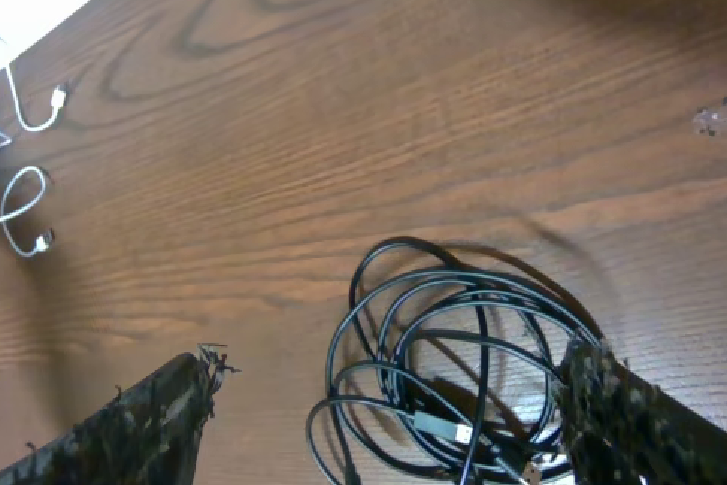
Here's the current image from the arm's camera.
The black coil near (438, 417) is on the left or the right of the end effector? Reply in plain English.
Right!
What advance is still needed to bring the fingertips level with the black coil near (438, 417)? Reply in plain English.
Estimated 144 mm.
